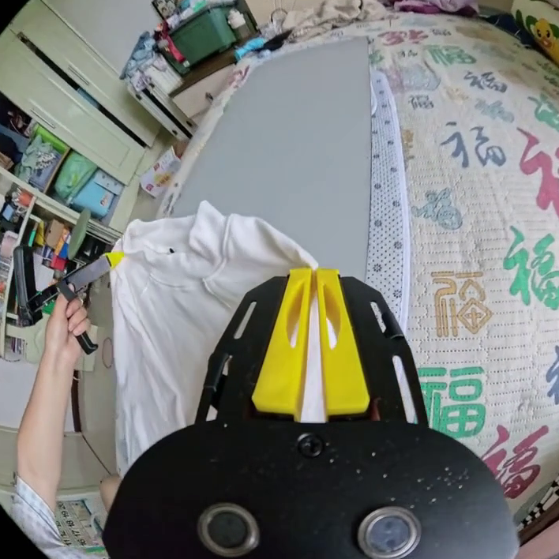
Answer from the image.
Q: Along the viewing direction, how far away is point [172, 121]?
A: 156.6 cm
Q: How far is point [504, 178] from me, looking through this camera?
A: 23.7 cm
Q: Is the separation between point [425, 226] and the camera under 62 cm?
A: yes
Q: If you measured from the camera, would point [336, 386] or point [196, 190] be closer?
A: point [336, 386]
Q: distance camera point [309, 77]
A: 56.2 cm
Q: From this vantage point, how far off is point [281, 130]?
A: 51.4 cm
